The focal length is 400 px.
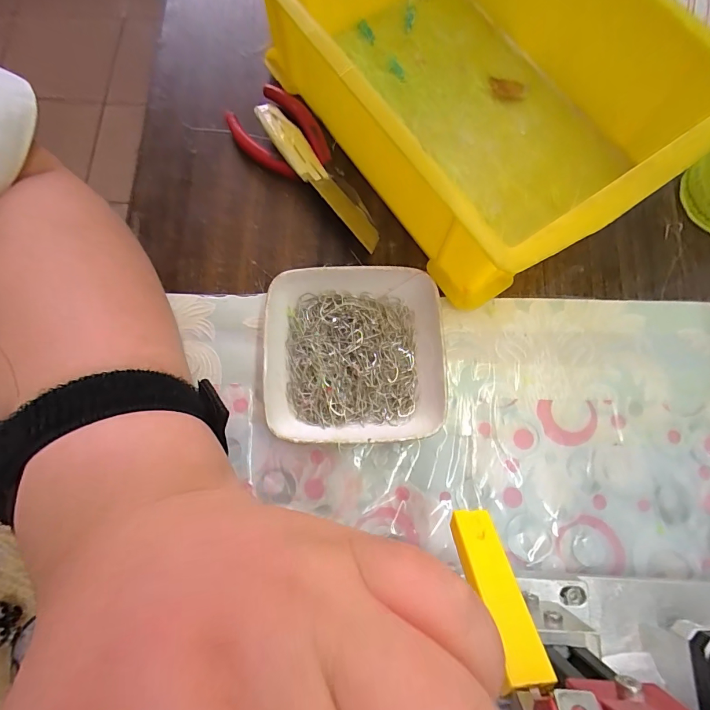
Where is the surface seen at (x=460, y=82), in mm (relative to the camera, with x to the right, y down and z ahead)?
(73, -188, 274)

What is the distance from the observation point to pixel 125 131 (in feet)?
3.755

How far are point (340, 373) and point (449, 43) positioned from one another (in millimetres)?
248

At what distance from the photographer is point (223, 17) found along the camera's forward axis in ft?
0.988

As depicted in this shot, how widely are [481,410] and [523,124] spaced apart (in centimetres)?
20.2

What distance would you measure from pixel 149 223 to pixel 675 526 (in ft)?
1.176

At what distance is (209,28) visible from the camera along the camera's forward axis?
300mm

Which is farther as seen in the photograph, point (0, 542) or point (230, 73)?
point (230, 73)

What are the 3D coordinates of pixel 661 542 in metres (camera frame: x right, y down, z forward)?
(0.167, 0.102, 0.217)

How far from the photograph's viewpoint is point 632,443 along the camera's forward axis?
23.0cm

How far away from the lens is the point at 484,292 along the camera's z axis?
23.5 cm

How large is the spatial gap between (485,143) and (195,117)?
0.650 feet

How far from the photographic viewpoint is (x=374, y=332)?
0.232 metres

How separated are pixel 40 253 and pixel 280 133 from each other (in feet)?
0.512

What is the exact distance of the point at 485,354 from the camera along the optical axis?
0.240 meters

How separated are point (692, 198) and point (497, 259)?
0.182 meters

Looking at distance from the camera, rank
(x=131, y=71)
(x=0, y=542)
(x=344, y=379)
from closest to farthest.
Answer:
(x=0, y=542), (x=344, y=379), (x=131, y=71)

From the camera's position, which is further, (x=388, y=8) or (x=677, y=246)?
(x=388, y=8)

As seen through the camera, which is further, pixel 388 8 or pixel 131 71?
pixel 131 71

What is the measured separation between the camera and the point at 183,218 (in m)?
0.255

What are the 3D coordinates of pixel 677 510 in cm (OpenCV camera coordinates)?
(17.9, 8.6, 22.1)

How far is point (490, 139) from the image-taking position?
0.269 metres

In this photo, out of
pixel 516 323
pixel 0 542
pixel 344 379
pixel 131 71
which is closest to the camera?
pixel 0 542
